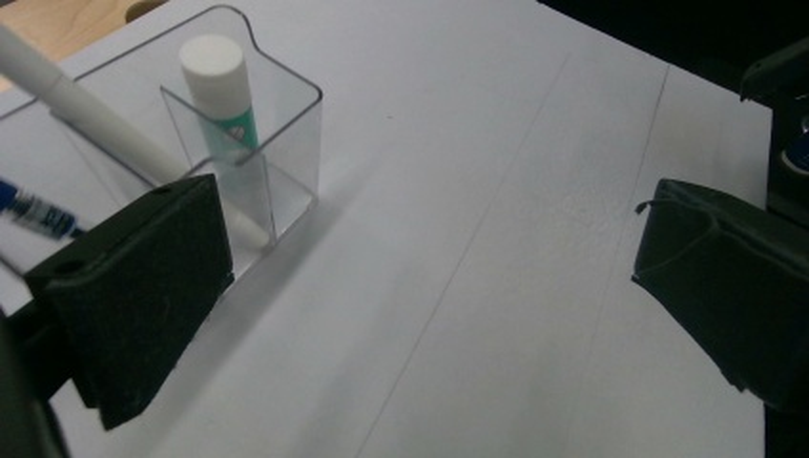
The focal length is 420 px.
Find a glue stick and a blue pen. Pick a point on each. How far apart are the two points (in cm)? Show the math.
Glue stick: pixel (222, 90), depth: about 17.4 cm
Blue pen: pixel (33, 210), depth: about 14.2 cm
Difference across the image: about 7.3 cm
Depth difference = 17.4 - 14.2 = 3.2 cm
Total distance = sqrt(difference across the image^2 + depth difference^2) = sqrt(7.3^2 + 3.2^2) = 8.0 cm
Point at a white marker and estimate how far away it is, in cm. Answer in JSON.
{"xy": [94, 126], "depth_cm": 14.6}
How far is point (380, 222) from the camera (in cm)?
26.3
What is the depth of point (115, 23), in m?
0.333
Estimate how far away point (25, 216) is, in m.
0.141
